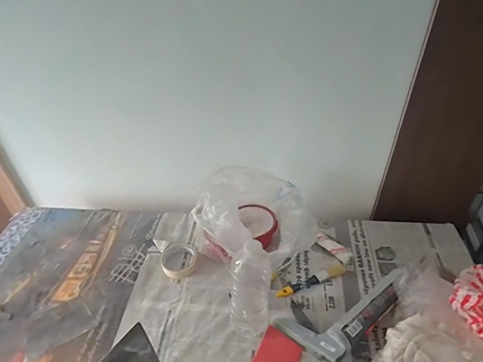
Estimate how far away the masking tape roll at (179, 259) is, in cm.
86.9
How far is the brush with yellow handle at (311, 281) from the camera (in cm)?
80.7
